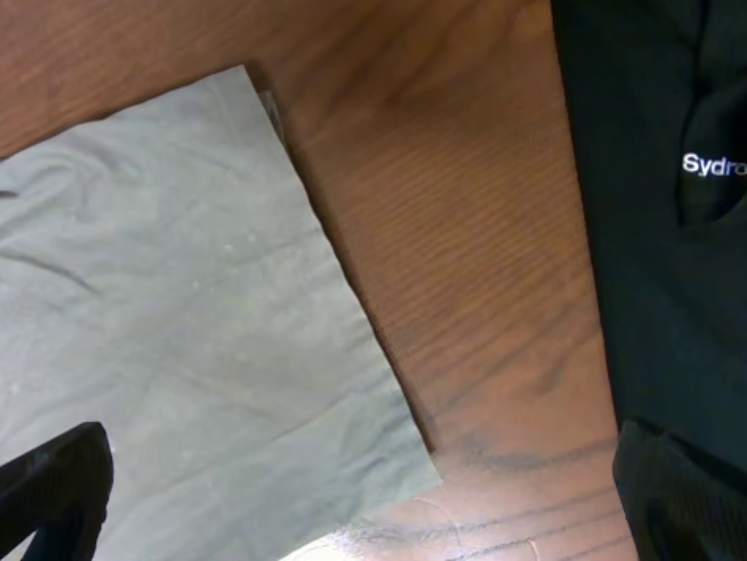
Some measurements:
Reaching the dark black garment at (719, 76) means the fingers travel 0.182 m right, 0.056 m up and 0.206 m forward.
